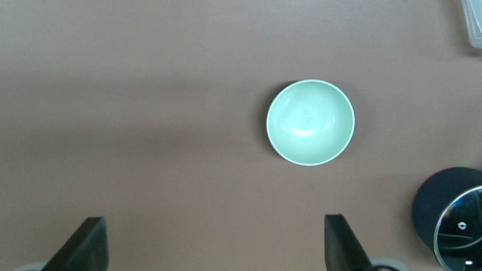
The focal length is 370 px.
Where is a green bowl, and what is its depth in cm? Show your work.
Location: (310, 117)
Edges: (266, 122), (354, 122)
Span in the image = 354 − 266 = 88 px
Real span ≈ 14.0 cm
Depth = focal length × real span ÷ span in the image = 370 × 14.0 ÷ 88 = 58.9 cm
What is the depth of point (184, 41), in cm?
59.5
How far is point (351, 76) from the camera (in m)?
0.605
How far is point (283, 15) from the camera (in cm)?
58.9
